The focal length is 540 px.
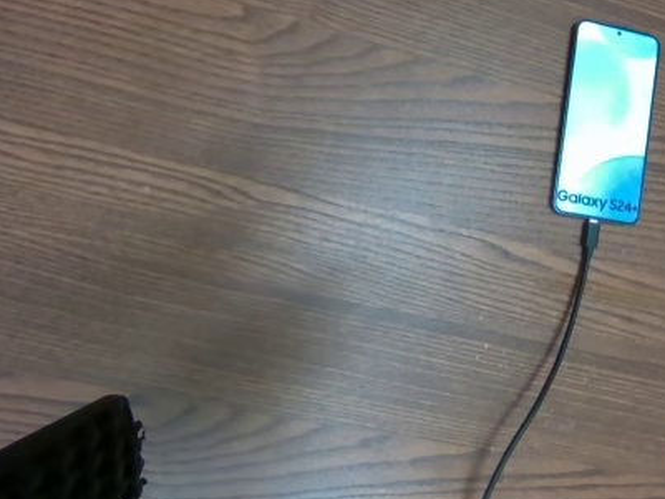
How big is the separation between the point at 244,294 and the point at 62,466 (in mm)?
317

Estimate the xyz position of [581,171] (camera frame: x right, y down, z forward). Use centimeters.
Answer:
(19.6, -6.1, 40.3)

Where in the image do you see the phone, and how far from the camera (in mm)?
(606,121), 404 mm

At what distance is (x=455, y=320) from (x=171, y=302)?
0.675 feet

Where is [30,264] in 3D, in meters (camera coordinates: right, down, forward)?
(-0.200, 0.010, 0.386)

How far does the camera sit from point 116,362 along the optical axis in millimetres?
390

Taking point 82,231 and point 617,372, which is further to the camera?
point 617,372

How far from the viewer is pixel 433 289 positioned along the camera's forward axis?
40.4 cm

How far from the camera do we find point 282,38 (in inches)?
15.58

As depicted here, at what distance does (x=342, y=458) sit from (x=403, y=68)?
29.4 cm

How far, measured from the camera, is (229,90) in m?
0.393

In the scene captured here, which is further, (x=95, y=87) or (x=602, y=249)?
(x=602, y=249)

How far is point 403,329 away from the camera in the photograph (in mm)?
403

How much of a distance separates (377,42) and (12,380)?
345 millimetres

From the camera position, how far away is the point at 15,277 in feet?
1.265

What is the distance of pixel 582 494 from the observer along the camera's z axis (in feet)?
1.359

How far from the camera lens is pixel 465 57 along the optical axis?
0.405 metres
